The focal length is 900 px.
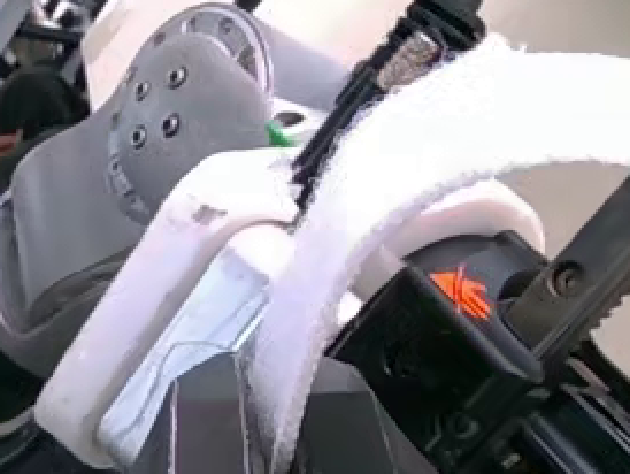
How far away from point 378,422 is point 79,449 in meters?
0.065

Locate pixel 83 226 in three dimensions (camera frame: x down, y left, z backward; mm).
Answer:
(-3, 56, -212)

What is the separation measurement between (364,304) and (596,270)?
3.8 cm

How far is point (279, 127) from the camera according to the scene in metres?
0.170

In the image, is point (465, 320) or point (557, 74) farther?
point (465, 320)

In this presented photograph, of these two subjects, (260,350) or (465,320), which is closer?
(260,350)

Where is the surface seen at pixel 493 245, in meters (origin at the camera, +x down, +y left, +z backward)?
(0.002, -0.032, -0.168)

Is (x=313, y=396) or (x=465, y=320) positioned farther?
(x=465, y=320)

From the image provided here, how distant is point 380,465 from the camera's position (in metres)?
0.072

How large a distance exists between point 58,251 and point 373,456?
160 mm

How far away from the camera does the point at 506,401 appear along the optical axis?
138mm

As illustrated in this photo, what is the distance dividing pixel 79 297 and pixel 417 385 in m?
0.107

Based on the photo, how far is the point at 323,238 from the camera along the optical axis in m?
0.074

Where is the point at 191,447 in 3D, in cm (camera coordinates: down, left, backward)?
(1.7, 1.0, -7.2)

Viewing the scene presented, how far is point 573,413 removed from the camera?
0.153 metres

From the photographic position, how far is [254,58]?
0.180 meters

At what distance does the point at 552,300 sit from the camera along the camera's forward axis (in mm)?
146

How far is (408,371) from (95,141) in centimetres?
10.4

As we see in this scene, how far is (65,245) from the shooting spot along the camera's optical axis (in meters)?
0.215

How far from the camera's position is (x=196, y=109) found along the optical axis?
0.599 feet

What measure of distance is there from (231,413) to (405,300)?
77 millimetres
